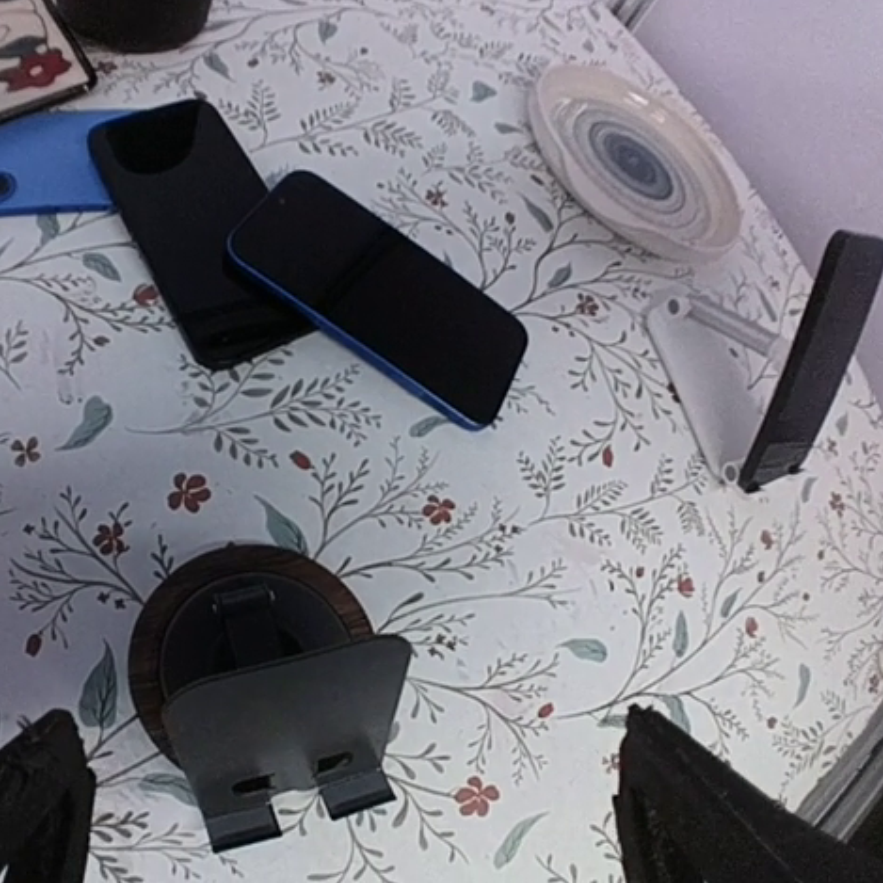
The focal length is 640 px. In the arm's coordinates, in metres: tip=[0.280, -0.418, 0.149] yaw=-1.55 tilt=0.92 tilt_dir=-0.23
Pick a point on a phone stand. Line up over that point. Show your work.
Phone stand: pixel (264, 682)
Where the gripper would land: (267, 734)
Gap right in the picture ≈ -0.005 m
Gap up in the picture ≈ 0.014 m
Picture right, in the arm's axes = (cos(yaw), sin(yaw)) = (cos(-1.55), sin(-1.55)) = (0.021, -1.000)
Picture up, in the arm's axes = (-sin(yaw), cos(yaw)) = (1.000, 0.021)
Move = gap right × picture right + gap up × picture up = -0.005 × (0.021, -1.000) + 0.014 × (1.000, 0.021) = (0.014, 0.005) m
Goal = tip + move = (0.280, -0.418) + (0.014, 0.005) = (0.294, -0.413) m
Length of the move = √(0.014² + 0.005²) = 0.015 m
Lined up before moving (within 0.02 m)? 0.015 < 0.02, so yes
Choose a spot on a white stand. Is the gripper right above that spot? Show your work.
White stand: pixel (693, 330)
Where the gripper would land: (267, 734)
Gap right in the picture ≈ 0.265 m
Gap up in the picture ≈ 0.217 m
Picture right, in the arm's axes = (cos(yaw), sin(yaw)) = (cos(-1.55), sin(-1.55)) = (0.021, -1.000)
Picture up, in the arm's axes = (-sin(yaw), cos(yaw)) = (1.000, 0.021)
Move = gap right × picture right + gap up × picture up = 0.265 × (0.021, -1.000) + 0.217 × (1.000, 0.021) = (0.223, -0.260) m
Goal = tip + move = (0.280, -0.418) + (0.223, -0.260) = (0.503, -0.678) m
Length of the move = √(0.223² + (-0.260)²) = 0.343 m
Lined up (within 0.02 m)? 0.343 ≥ 0.02, so no
